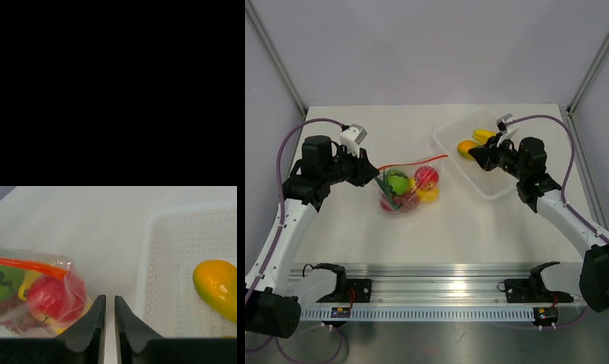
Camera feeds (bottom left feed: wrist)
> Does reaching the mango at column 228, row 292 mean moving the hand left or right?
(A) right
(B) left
(A) right
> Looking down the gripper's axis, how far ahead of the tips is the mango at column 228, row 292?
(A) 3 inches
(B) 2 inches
(A) 3 inches
